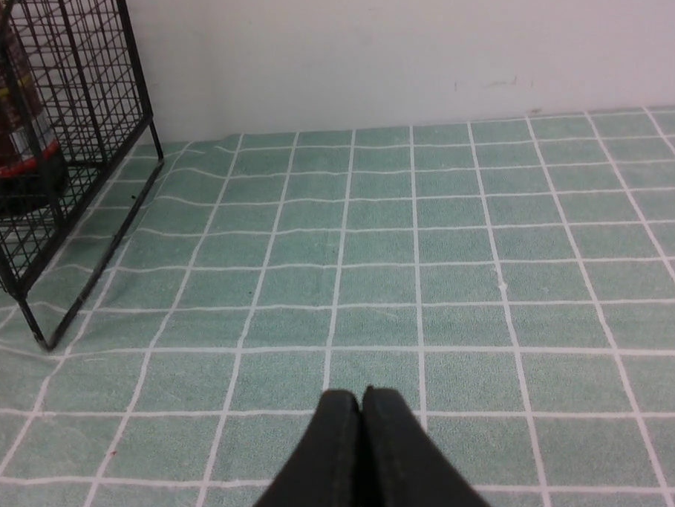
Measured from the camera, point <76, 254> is 463 millimetres away.
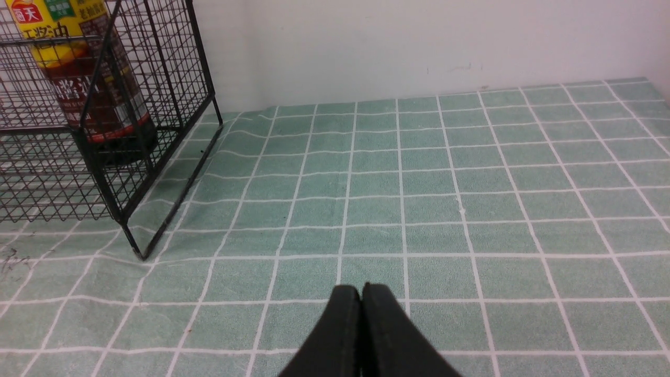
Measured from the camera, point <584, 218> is 362 millimetres away.
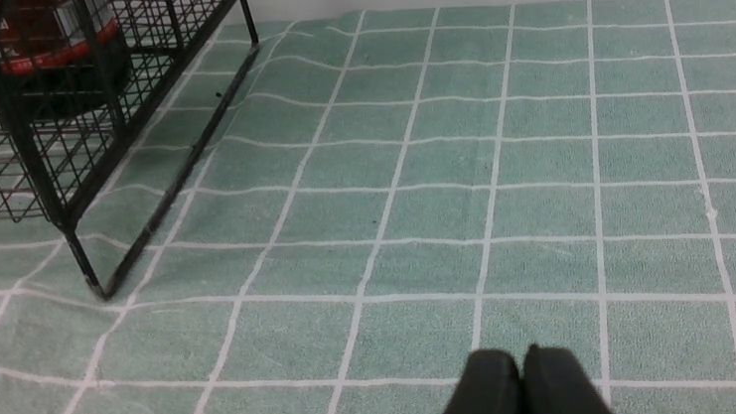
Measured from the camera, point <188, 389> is 345 millimetres away.
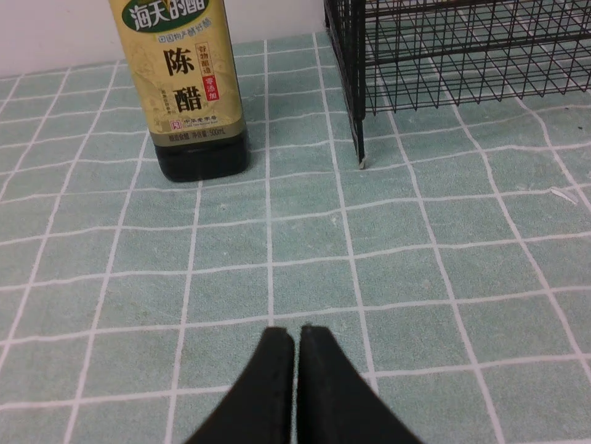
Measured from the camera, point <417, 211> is 340 millimetres away.
